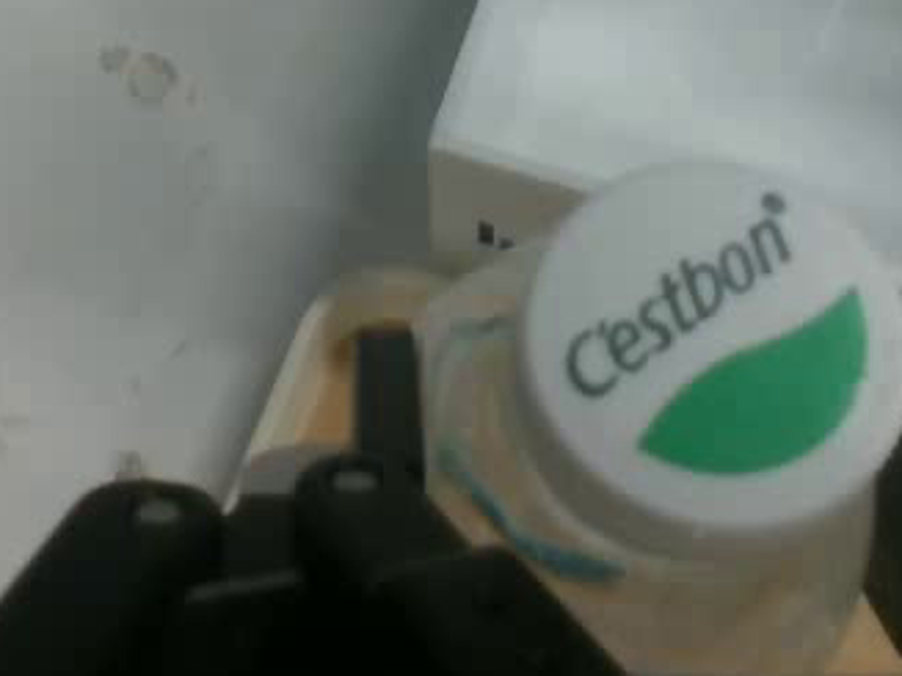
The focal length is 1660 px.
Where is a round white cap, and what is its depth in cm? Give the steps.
Position in the image: (715, 346)
Endpoints: (693, 163), (735, 544)
Apparent span = sqrt((735 - 693)**2 + (544 - 163)**2) = 383 px
Real span ~ 3.5 cm
Depth = focal length * real span / apparent span = 1660 * 3.5 / 383 = 15.2 cm
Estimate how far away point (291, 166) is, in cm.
39.8
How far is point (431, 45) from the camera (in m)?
0.407
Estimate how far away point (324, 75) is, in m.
0.407
